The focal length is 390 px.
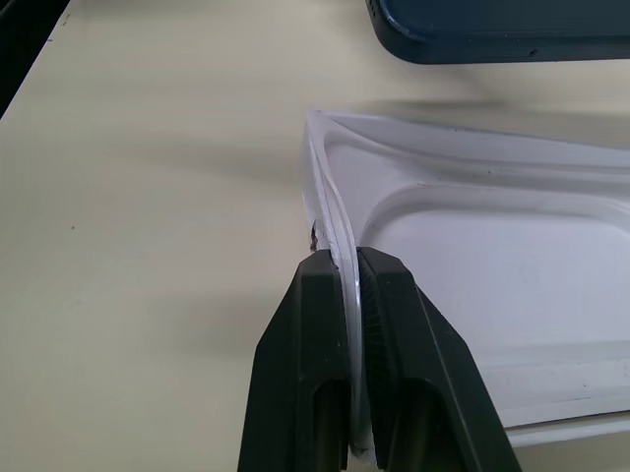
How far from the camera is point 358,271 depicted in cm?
8.1

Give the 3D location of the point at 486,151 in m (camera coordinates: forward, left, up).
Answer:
(0.135, -0.061, 0.029)

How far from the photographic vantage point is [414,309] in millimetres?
69

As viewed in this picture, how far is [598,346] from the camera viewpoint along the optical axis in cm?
11.0

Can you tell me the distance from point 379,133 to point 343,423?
0.300 feet

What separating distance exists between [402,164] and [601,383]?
0.267 feet

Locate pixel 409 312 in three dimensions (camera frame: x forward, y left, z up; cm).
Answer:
(6.8, -1.7, -1.3)

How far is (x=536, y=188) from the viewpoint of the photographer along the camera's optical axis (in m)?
0.138

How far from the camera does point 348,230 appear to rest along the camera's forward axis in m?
0.089

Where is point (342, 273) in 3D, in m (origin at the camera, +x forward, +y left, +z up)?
(0.082, -0.007, -0.008)

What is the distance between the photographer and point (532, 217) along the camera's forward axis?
0.133 metres

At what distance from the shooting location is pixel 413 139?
128 millimetres

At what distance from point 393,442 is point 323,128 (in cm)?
9.0

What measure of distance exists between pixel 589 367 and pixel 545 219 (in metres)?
0.051

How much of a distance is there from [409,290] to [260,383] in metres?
0.032

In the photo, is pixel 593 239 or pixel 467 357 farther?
pixel 593 239

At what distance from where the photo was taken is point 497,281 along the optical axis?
0.117 metres

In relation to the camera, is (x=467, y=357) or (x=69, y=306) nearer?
(x=467, y=357)

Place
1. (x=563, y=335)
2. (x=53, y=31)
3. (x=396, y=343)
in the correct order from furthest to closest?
(x=53, y=31) → (x=563, y=335) → (x=396, y=343)

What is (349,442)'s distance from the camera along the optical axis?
67 millimetres

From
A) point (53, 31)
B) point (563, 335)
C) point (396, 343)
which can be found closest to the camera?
point (396, 343)

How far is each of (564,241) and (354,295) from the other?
94 millimetres
